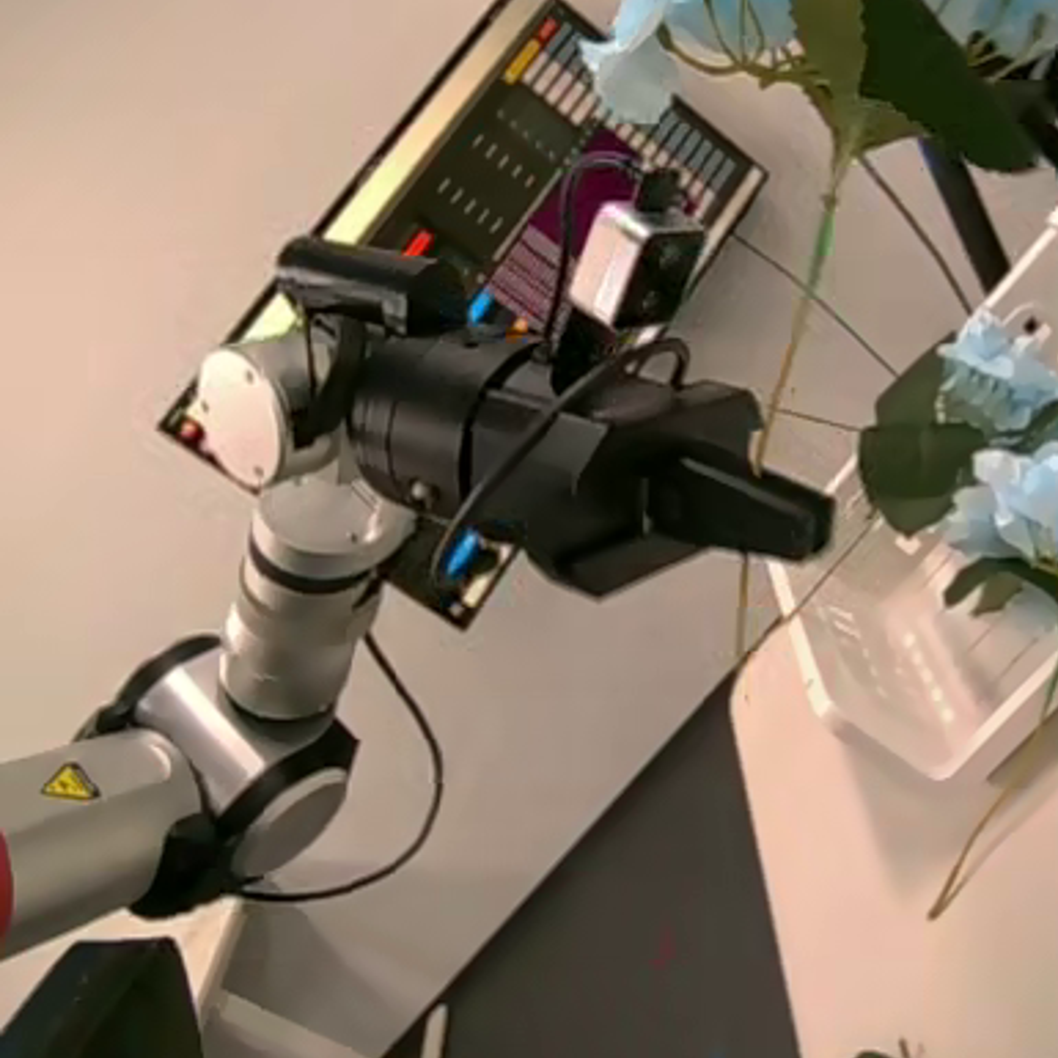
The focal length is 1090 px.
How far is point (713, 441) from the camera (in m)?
0.419
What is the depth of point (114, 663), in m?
2.632
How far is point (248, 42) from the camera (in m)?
2.192
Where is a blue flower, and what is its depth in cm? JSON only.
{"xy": [990, 380], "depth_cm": 73.1}
